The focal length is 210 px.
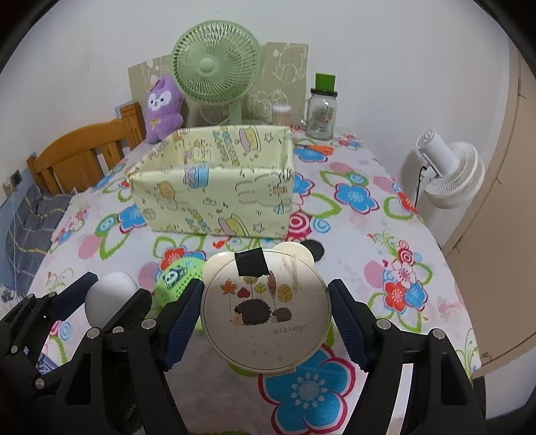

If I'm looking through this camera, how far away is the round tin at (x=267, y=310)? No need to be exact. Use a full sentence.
The distance from the camera to the round tin at (x=267, y=310) is 11 centimeters.
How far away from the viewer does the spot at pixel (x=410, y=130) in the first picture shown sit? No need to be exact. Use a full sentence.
Judging by eye, the spot at pixel (x=410, y=130) in the first picture shown is 58 centimeters from the camera.
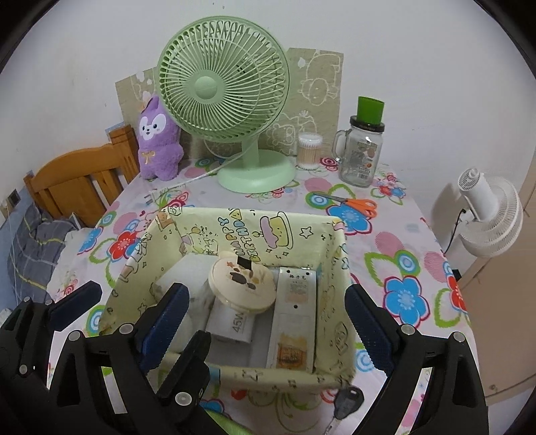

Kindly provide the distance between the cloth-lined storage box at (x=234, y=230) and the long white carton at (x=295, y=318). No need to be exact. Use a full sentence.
The long white carton at (x=295, y=318) lies at a distance from the cloth-lined storage box at (x=234, y=230) of about 11 centimeters.
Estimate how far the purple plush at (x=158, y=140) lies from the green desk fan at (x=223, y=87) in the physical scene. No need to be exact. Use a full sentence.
In the real scene, the green desk fan at (x=223, y=87) and the purple plush at (x=158, y=140) are separated by 26 centimeters, point to point.
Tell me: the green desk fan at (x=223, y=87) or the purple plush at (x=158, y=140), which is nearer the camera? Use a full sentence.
The nearer to the camera, of the green desk fan at (x=223, y=87) and the purple plush at (x=158, y=140), is the green desk fan.
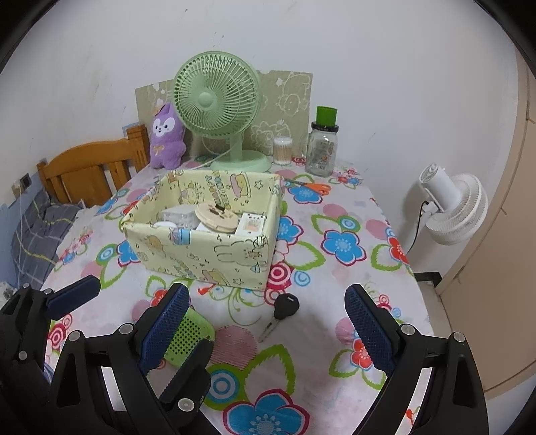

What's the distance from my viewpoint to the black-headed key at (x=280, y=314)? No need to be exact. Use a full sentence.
The camera is separated from the black-headed key at (x=280, y=314) by 24 centimeters.
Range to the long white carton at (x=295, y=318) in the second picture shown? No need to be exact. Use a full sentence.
Seen from the camera, the long white carton at (x=295, y=318) in the second picture shown lies at a depth of 19 centimeters.
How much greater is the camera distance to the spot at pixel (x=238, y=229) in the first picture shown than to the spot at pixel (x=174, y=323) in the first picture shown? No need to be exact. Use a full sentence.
Taking the spot at pixel (x=174, y=323) in the first picture shown as the reference, the spot at pixel (x=238, y=229) in the first picture shown is farther away by 17 centimeters.
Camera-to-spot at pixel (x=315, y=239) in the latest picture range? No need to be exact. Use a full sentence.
Along the camera's viewing axis, the spot at pixel (x=315, y=239) in the latest picture is 35 centimeters out.
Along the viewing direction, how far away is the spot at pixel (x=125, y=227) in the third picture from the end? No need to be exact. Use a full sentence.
The estimated depth of the spot at pixel (x=125, y=227) in the third picture from the end from the camera is 28 centimeters.
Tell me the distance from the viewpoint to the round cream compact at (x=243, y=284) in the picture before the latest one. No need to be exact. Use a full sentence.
The round cream compact at (x=243, y=284) in the picture before the latest one is at a depth of 20 centimeters.
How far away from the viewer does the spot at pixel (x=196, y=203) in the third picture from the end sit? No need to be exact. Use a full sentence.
The estimated depth of the spot at pixel (x=196, y=203) in the third picture from the end from the camera is 22 centimeters.
